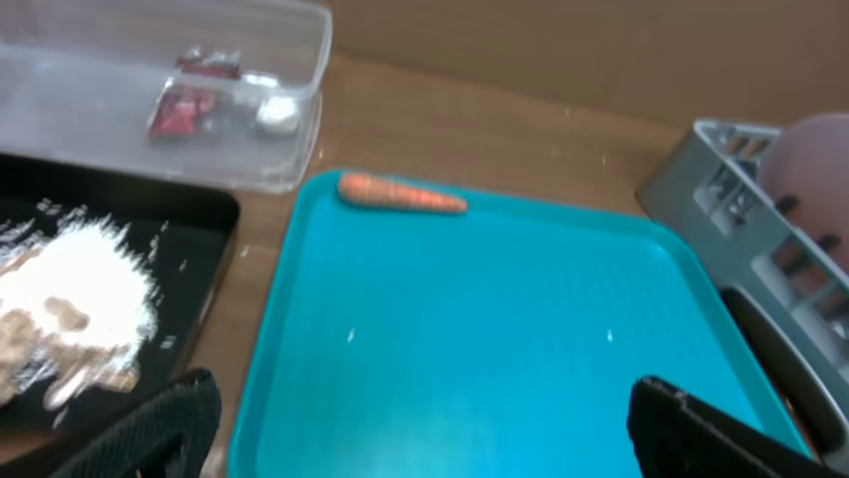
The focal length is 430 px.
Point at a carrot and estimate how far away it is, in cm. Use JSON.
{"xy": [369, 191], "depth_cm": 39.5}
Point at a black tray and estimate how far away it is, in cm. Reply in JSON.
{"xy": [142, 201], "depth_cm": 34.0}
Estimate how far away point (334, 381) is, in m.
0.29
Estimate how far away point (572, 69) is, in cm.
63.3
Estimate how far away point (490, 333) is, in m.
0.35
